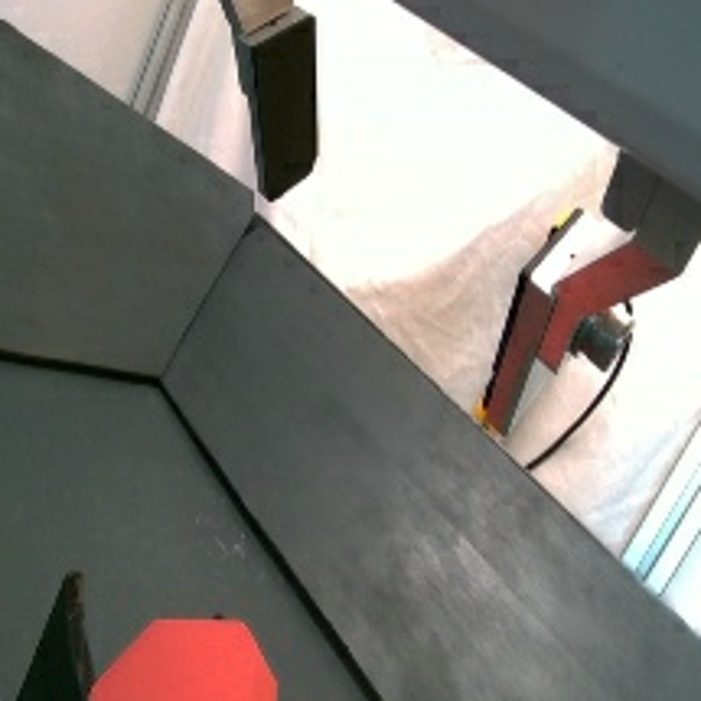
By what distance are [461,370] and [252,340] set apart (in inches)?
9.45

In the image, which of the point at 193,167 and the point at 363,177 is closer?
the point at 193,167

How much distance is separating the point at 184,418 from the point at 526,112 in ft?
1.476

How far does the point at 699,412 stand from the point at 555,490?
14.3cm

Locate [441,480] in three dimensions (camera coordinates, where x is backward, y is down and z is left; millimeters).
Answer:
(-447, 87, -80)

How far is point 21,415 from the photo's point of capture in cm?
36.1

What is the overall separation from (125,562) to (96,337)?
197mm

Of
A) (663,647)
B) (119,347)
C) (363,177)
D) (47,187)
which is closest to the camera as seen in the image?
(663,647)

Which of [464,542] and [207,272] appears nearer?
[464,542]

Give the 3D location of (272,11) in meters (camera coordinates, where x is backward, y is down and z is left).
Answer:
(-0.133, -0.065, 0.020)

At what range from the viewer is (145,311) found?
50.4 centimetres

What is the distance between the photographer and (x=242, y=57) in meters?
0.134

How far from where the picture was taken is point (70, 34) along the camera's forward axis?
0.843 metres

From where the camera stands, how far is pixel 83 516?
12.84 inches

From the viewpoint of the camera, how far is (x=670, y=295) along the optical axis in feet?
1.664

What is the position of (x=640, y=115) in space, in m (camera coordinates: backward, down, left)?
(-0.067, -0.023, -0.038)

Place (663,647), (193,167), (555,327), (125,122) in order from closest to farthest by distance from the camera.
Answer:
(555,327) → (663,647) → (125,122) → (193,167)

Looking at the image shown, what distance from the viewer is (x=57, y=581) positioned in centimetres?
27.8

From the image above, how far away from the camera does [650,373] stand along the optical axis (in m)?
0.504

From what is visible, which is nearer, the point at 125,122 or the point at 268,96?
the point at 268,96

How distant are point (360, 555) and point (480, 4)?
0.369 metres

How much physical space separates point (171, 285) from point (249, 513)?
211mm

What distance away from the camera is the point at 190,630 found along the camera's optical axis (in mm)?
173
